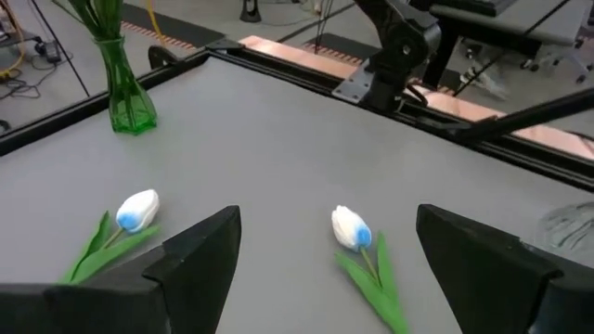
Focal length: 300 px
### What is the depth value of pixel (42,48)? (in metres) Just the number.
2.391

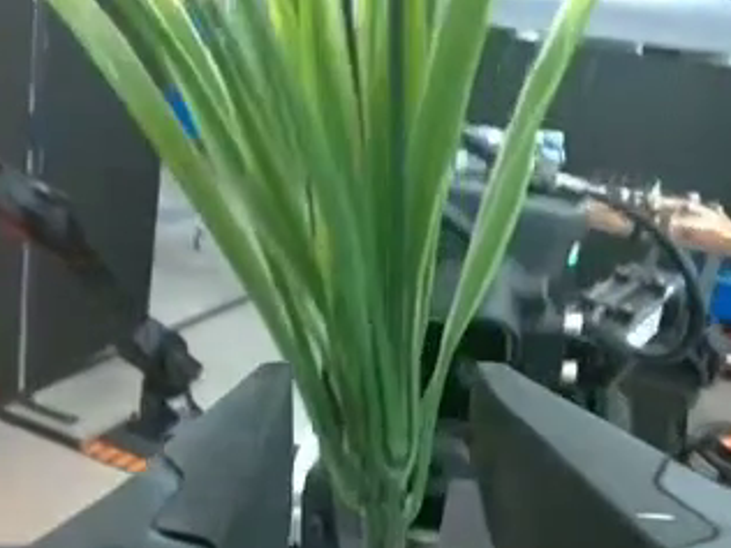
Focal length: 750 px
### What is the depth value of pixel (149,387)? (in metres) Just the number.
0.953

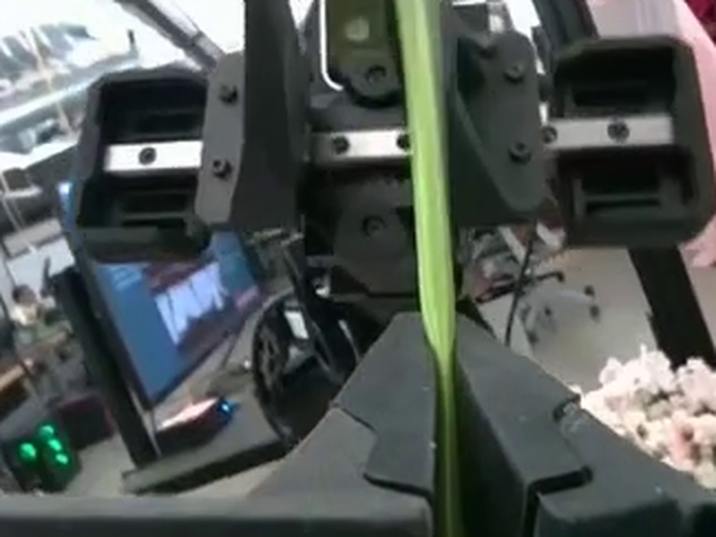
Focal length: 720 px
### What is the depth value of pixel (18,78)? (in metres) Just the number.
4.398

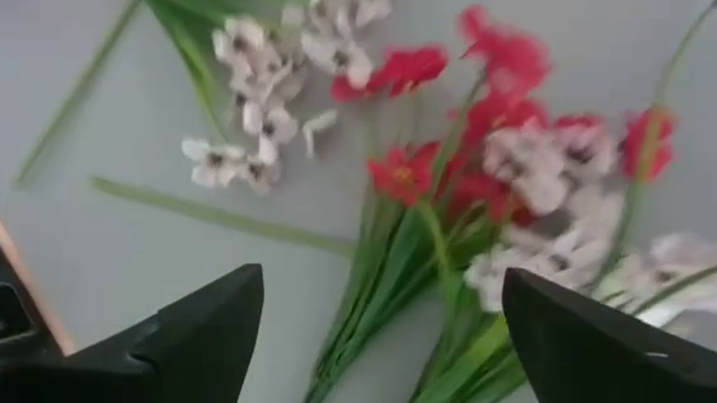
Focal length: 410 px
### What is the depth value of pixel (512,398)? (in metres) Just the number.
0.211

